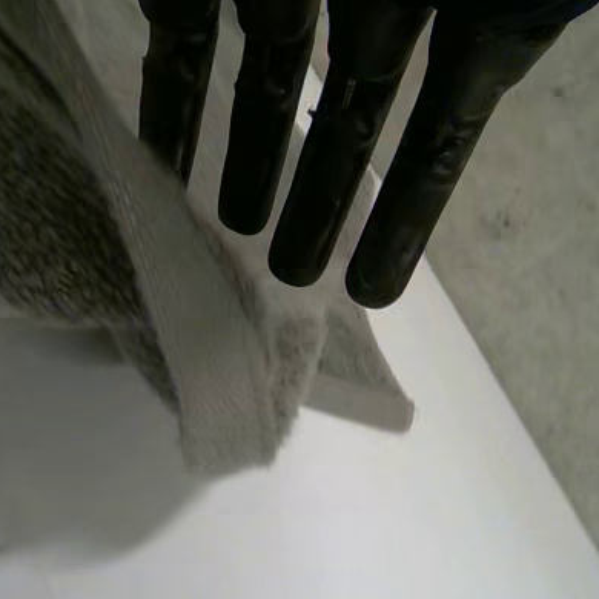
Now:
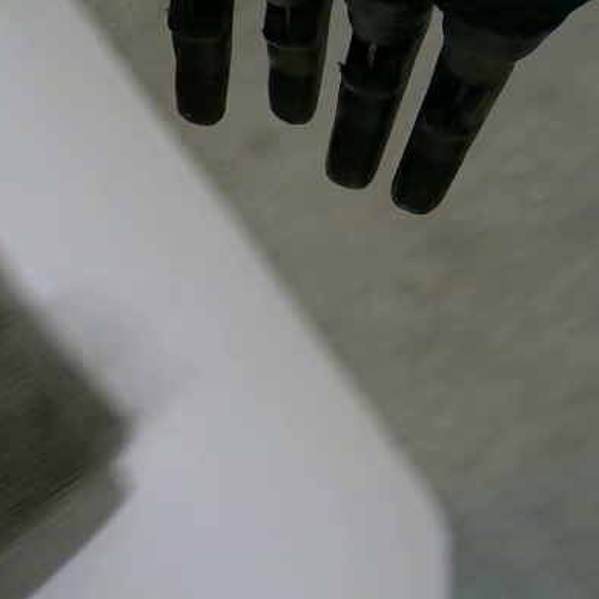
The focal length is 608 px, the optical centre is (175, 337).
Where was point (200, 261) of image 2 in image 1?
[425, 337]
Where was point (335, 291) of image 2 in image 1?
[562, 397]
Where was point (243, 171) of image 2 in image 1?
[468, 254]
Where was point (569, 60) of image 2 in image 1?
out of view
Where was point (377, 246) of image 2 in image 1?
out of view
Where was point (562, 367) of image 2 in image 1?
out of view
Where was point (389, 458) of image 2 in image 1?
out of view
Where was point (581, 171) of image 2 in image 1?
out of view
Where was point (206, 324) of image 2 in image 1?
[436, 403]
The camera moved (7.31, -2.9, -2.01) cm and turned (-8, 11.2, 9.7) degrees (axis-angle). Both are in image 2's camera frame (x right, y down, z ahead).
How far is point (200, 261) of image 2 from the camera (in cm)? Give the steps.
Same point in image 1: (425, 337)
Lens distortion: small
Without the rotation = (425, 337) rotated by (8, -11.2, -9.7) degrees = (287, 223)
Parallax in x = 287 − 200 = 87 px
Pixels from centre = 287 − 175 = 112 px
Depth = (focal length × move right − pixels from centre × move ahead) / parallax = (608 × 7.31 − 112 × (-2.01)) / 87 = (4444.48 − (-225.12)) / 87 = 4669.6 / 87 = 53.7 cm
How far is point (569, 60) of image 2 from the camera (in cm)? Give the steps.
Same point in image 1: out of view, so can't triangulate
Depth by eye ≈ 48.9 cm
